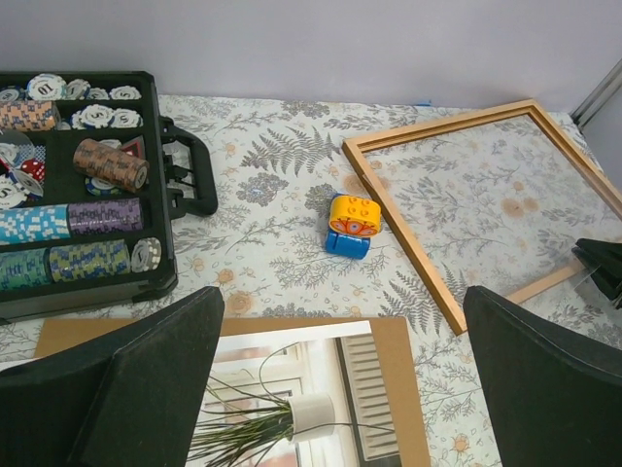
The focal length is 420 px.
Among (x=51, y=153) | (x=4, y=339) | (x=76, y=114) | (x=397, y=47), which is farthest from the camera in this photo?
(x=397, y=47)

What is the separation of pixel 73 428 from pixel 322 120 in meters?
0.659

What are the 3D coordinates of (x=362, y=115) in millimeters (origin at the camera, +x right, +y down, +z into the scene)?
(89, -202, 714)

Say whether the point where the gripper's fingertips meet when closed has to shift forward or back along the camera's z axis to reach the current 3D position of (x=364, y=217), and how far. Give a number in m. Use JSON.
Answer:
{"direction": "forward", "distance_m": 0.362}

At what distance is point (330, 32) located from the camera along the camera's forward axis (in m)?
0.610

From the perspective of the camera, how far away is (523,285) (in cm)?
57.8

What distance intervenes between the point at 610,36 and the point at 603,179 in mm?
250

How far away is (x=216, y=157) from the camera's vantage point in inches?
24.30

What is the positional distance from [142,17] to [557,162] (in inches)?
27.82

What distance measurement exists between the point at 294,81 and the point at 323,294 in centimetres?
35.5

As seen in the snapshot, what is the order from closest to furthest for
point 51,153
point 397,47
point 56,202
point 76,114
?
point 56,202 → point 51,153 → point 76,114 → point 397,47

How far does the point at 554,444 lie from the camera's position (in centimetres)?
8.1

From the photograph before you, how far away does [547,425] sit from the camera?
84mm

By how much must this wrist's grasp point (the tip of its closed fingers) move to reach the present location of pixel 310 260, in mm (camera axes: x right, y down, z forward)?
(-12, 15, 401)

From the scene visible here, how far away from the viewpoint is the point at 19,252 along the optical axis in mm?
435

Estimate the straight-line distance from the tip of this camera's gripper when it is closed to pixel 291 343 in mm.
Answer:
353

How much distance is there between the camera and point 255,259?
1.766 feet

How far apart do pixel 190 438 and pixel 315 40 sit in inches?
23.84

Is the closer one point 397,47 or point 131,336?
point 131,336

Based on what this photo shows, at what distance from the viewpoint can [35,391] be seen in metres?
0.064

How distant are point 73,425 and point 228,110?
2.115ft

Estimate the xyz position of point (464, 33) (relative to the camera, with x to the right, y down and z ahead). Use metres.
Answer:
(0.243, -0.317, 0.642)

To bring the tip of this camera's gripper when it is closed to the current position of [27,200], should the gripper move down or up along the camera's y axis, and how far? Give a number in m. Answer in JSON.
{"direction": "up", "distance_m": 0.055}

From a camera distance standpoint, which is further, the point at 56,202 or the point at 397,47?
the point at 397,47

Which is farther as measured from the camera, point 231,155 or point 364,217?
point 231,155

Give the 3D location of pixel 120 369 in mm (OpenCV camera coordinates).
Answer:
(-37, 27, 86)

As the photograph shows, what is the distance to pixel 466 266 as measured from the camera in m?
0.580
